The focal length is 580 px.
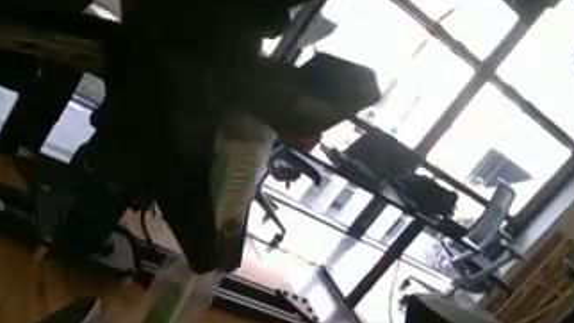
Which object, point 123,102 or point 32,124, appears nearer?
point 123,102

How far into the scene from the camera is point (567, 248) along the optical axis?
4.617 m

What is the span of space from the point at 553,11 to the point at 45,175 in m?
4.502

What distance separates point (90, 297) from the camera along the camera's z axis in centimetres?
57.0

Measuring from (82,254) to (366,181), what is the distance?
2.302 m

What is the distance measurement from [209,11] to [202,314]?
1.748 ft

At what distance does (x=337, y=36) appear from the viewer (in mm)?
4138

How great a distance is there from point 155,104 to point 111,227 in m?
0.459

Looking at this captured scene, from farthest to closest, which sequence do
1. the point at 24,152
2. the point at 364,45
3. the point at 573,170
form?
1. the point at 573,170
2. the point at 364,45
3. the point at 24,152

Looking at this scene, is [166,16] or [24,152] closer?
[166,16]

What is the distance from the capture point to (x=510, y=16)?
4.420 meters

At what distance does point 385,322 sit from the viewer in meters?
3.693

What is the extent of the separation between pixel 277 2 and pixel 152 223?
586 millimetres

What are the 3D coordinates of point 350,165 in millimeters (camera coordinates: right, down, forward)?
(289, 22, 2801)

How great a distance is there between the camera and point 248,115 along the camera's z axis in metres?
0.228

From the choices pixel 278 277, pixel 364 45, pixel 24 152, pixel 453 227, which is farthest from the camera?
pixel 364 45

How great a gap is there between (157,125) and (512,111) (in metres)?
4.818

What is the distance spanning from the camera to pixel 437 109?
4533 mm

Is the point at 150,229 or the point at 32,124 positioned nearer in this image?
the point at 150,229

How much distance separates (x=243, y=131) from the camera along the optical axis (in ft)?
0.740

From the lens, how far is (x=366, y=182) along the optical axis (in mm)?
2819

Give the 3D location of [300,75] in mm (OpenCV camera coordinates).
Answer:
(5, -36, 251)

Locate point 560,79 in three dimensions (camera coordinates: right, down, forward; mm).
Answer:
(2039, -603, 4711)
